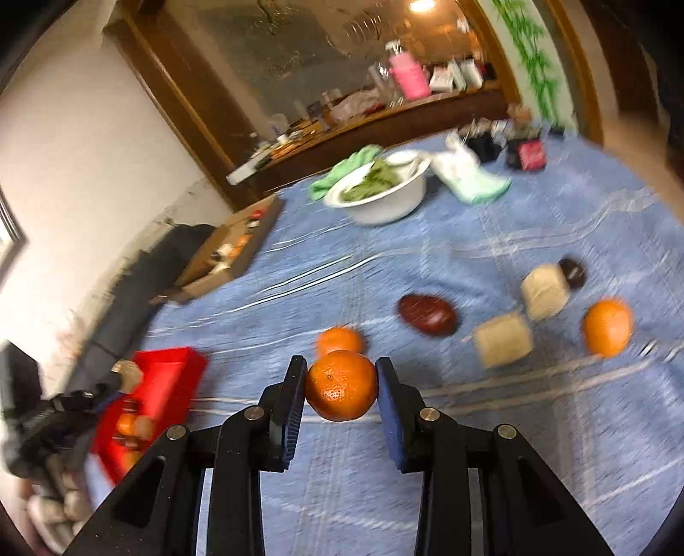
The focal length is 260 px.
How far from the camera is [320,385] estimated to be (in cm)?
10.3

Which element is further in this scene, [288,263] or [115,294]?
[115,294]

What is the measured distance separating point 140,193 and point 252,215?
120.4 cm

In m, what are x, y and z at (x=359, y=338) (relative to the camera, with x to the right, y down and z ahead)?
(0.016, 0.033, 0.199)

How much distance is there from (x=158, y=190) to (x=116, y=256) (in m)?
0.478

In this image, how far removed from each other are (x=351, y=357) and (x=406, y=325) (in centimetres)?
10.3

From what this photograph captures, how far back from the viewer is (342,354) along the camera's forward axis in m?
0.112

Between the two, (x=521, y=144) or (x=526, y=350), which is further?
(x=521, y=144)

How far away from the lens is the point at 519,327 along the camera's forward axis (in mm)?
125

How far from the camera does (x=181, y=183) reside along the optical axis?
1363 mm

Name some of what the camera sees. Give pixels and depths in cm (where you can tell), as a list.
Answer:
- mandarin (341, 384): 10.1 cm
- dark date-like fruit (428, 314): 17.1 cm
- small dark fruit (573, 271)

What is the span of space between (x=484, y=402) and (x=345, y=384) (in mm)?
94

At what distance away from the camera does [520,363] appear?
0.132m

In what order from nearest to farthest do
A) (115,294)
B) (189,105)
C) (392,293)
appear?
(392,293), (189,105), (115,294)

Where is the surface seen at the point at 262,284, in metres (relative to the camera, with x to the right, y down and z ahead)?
(-0.110, -0.016, 0.371)

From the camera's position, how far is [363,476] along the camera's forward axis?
133 millimetres

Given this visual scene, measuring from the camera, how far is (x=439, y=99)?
512mm

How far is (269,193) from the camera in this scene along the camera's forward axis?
3.580 feet
